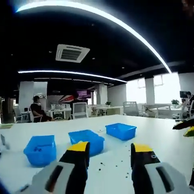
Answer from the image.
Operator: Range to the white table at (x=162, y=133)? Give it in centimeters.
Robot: 36.4 centimeters from the camera.
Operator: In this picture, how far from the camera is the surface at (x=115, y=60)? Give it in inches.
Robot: About 117.8 inches from the camera.
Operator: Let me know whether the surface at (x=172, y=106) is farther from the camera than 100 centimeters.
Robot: Yes.
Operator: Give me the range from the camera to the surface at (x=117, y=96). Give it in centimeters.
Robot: About 569.9 centimeters from the camera.
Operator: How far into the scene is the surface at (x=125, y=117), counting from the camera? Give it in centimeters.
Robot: I'd estimate 105.9 centimeters.
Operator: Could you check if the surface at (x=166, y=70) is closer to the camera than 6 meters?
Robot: Yes.
